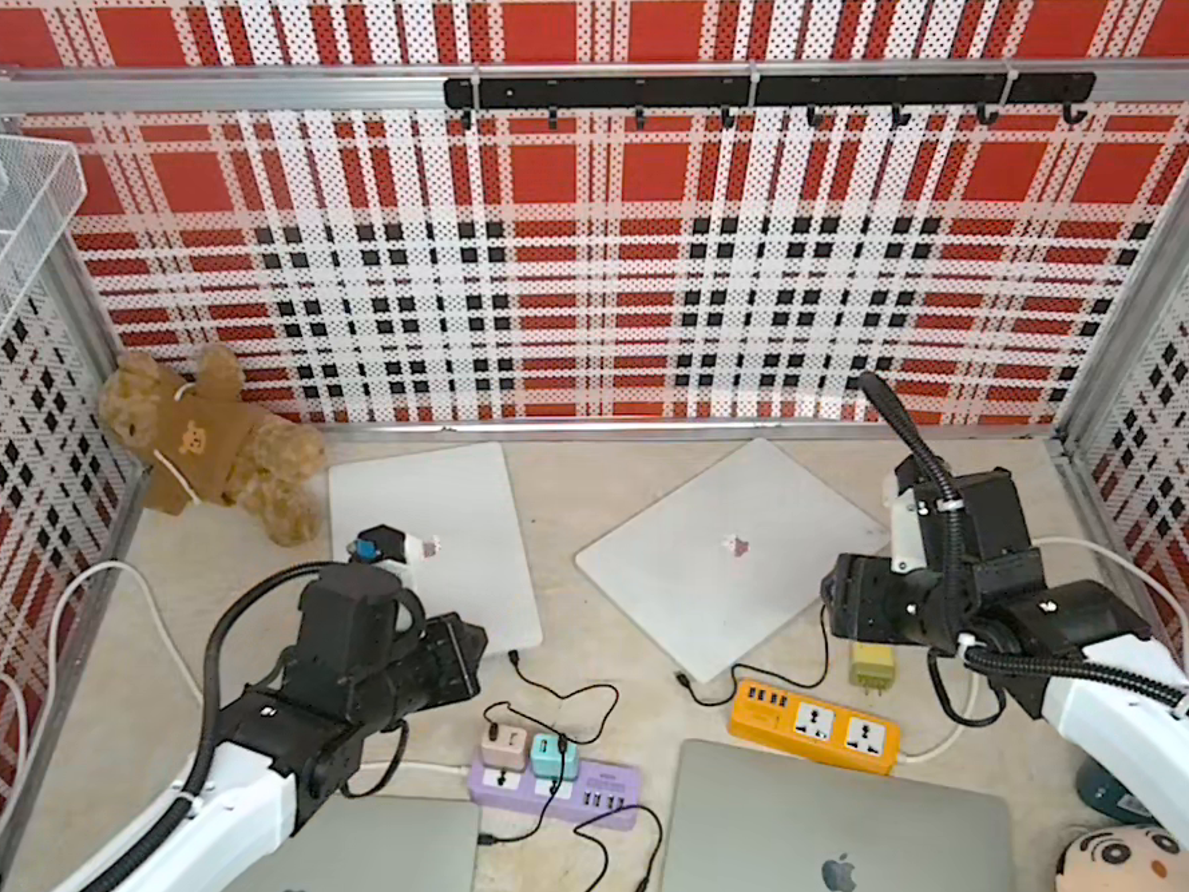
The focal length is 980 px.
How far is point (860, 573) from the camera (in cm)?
74.9
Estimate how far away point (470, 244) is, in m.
1.080
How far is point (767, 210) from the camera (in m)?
1.053
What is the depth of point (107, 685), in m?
1.020
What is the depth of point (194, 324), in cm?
115.1
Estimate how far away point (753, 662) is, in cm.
102.3
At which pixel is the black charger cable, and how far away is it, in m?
(590, 824), 0.879 m
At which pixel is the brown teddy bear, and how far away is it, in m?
(198, 437), 1.117 m
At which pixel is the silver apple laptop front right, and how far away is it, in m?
(847, 885), 0.862 m
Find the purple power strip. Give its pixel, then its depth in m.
(597, 792), 0.902 m
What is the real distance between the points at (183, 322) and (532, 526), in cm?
47.4
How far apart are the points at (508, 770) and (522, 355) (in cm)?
53.4
